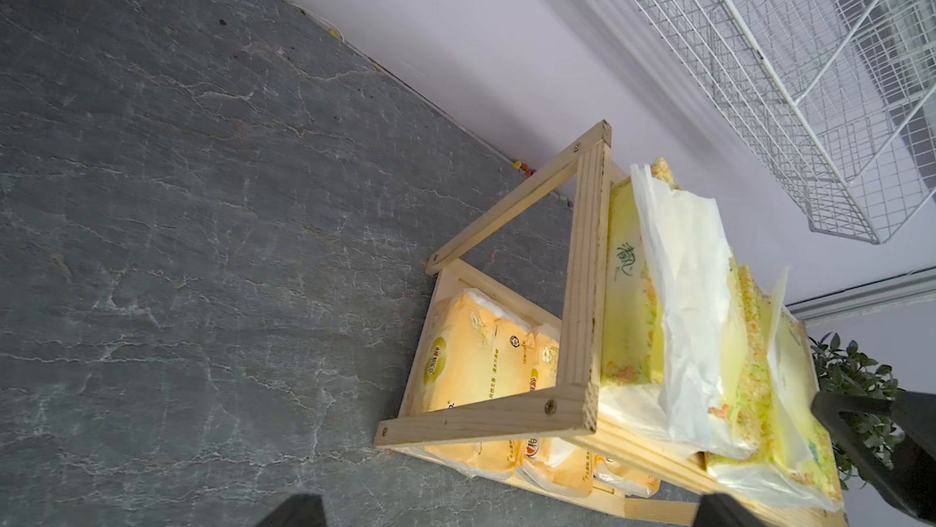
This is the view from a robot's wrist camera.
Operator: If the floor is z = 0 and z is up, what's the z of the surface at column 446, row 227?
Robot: 0.0 cm.
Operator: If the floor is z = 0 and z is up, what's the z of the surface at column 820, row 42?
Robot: 31.5 cm.
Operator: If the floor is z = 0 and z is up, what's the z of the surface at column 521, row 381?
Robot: 6.3 cm.
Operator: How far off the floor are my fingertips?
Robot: 25.7 cm.
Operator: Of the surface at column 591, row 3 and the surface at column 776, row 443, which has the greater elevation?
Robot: The surface at column 776, row 443.
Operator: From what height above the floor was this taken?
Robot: 34.2 cm.
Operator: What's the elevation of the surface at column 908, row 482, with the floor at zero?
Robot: 28.6 cm.
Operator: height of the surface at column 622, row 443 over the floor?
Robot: 21.6 cm.
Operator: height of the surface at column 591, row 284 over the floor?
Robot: 22.7 cm.
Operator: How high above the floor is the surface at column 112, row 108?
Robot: 0.0 cm.
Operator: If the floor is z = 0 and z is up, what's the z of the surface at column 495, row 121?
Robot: 1.6 cm.
